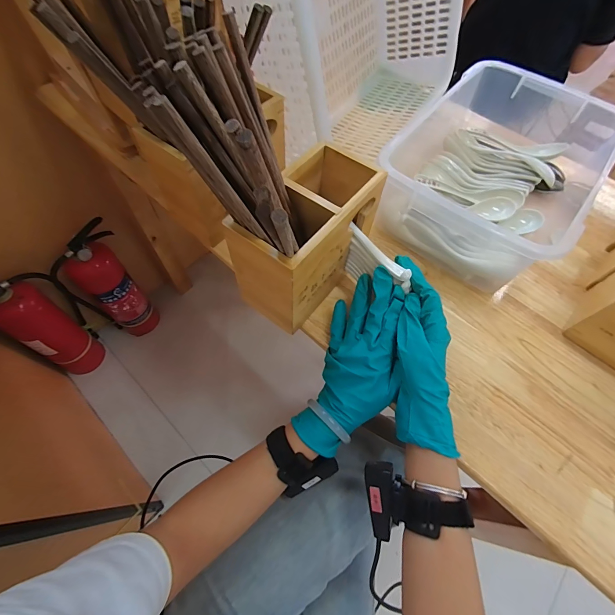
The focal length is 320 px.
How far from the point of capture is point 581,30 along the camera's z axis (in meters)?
0.930

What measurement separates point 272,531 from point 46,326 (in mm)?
855

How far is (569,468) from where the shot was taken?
351 millimetres

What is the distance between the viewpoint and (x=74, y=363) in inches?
39.62

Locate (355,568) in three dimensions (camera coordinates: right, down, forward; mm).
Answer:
(66, 358, 445)

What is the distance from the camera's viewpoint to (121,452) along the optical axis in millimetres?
997

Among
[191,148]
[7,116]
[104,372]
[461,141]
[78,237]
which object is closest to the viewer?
[191,148]

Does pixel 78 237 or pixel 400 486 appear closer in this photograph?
pixel 400 486

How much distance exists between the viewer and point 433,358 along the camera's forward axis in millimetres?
330

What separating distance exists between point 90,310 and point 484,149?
1.159m

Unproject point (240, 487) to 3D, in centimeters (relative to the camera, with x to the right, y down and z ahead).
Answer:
(-7.1, 19.4, 34.8)

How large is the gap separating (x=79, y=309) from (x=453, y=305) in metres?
1.071

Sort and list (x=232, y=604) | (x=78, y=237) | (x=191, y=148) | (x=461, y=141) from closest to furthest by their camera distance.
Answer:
1. (x=191, y=148)
2. (x=232, y=604)
3. (x=461, y=141)
4. (x=78, y=237)

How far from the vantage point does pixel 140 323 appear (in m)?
1.119

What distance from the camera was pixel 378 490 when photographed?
34.3 cm

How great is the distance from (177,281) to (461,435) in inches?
43.42

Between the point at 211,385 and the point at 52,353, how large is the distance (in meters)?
0.465

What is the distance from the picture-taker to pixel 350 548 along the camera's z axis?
1.342 ft

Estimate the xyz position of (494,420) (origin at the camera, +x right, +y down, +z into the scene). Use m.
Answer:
(0.214, 0.129, 0.371)

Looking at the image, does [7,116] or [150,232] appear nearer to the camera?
[7,116]

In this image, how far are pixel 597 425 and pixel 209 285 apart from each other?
1.159 m

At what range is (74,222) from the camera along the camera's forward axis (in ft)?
3.382

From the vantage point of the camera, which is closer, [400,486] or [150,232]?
[400,486]
